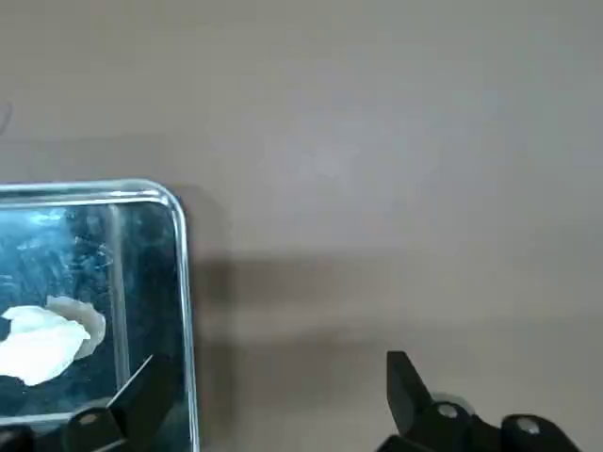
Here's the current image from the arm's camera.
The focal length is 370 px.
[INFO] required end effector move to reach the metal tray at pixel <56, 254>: 146 mm left; 29 mm up; 74 mm forward
